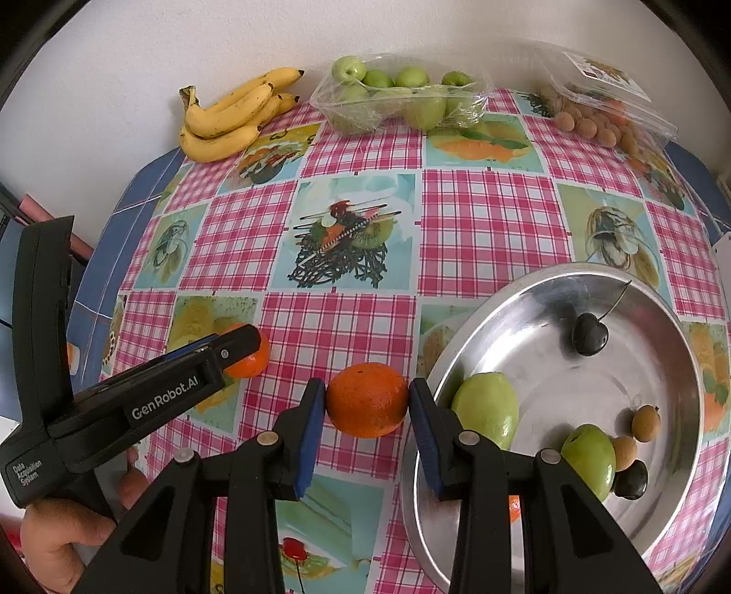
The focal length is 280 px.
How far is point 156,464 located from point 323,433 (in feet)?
0.637

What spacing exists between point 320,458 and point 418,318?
115mm

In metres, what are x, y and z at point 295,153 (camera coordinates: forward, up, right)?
(0.278, 0.184, -0.079)

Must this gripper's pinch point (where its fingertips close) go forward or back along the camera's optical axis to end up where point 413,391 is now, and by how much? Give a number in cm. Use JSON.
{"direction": "back", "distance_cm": 1.8}

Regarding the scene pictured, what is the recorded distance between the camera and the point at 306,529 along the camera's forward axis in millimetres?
150

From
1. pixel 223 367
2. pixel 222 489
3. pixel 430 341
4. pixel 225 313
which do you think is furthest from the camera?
pixel 225 313

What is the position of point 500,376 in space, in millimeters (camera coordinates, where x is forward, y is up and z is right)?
(132, -33, 71)

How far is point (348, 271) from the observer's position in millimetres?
209

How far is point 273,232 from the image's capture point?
0.242 m

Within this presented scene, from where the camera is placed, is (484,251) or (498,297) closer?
(498,297)

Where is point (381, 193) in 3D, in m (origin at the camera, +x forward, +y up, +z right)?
(0.227, 0.104, 0.015)

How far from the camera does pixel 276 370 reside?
7.76 inches

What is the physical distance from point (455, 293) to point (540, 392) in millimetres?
88

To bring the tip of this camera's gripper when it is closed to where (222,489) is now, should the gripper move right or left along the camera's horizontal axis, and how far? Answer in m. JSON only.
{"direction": "left", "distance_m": 0.044}

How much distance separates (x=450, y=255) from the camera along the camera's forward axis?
19.4 cm

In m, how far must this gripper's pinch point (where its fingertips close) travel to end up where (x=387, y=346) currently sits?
0.058

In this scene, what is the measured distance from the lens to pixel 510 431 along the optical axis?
121 millimetres

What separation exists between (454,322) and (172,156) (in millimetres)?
614

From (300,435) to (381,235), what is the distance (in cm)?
16.8

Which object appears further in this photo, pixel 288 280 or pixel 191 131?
pixel 191 131

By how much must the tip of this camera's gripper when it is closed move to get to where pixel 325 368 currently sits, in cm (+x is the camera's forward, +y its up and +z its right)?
(5.9, -0.1, -2.7)

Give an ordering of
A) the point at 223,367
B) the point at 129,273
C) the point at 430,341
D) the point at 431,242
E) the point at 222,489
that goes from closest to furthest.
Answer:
the point at 222,489 → the point at 223,367 → the point at 430,341 → the point at 431,242 → the point at 129,273

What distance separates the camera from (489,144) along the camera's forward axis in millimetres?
219

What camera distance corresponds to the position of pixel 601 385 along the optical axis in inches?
5.34

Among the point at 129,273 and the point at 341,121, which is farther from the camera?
the point at 129,273

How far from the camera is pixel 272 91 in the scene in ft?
0.875

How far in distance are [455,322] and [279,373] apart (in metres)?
0.129
